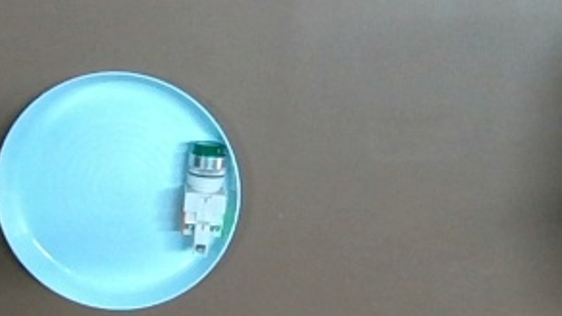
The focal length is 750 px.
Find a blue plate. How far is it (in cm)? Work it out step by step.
Position in the image: (97, 153)
Opposite edges: (117, 72), (117, 309)
Span in pixels = 309 - 72 = 237 px
Physical span: about 18.4 cm
Distance from the camera = focal length * physical span / span in pixels = 750 * 18.4 / 237 = 58.2 cm
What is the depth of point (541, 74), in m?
0.559
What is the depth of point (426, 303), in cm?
59.6
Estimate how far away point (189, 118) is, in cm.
56.2
